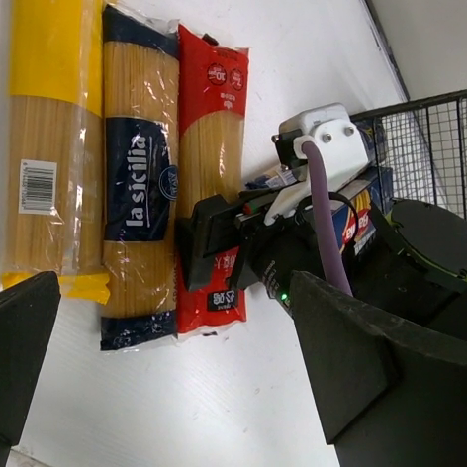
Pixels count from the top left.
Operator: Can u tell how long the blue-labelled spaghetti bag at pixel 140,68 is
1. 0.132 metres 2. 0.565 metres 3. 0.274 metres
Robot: 3
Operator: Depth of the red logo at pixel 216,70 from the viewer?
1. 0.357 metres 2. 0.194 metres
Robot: 1
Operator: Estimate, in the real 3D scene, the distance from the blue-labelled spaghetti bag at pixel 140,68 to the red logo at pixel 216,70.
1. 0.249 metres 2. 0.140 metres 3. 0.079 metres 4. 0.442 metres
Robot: 3
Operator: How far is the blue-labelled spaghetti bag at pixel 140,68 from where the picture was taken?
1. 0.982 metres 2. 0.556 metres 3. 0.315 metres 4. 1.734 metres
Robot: 3
